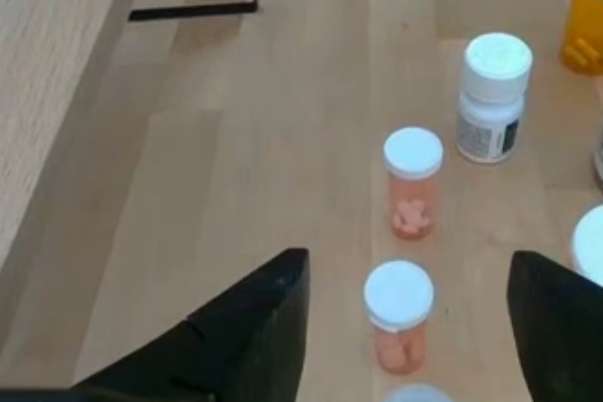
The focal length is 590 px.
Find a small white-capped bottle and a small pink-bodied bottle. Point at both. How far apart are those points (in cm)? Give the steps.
Small white-capped bottle: at (496, 57), depth ≈ 30.1 cm
Small pink-bodied bottle: at (412, 145), depth ≈ 27.7 cm
Gap in the image plane ≈ 6.5 cm
Depth gap = 30.1 - 27.7 = 2.4 cm
Total distance = sqrt(gap in the image plane^2 + depth gap^2) = sqrt(6.5^2 + 2.4^2) = 6.9 cm
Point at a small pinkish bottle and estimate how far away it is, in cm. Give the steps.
Pixel: (399, 285)
Edge pixels: (370, 317), (426, 317)
Apparent span = 426 - 370 = 56 px
True span ≈ 2.2 cm
Depth = focal length * true span / apparent span = 590 * 2.2 / 56 = 23.2 cm
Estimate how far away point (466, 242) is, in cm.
31.6
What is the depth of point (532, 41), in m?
0.420
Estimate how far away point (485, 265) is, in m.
0.307
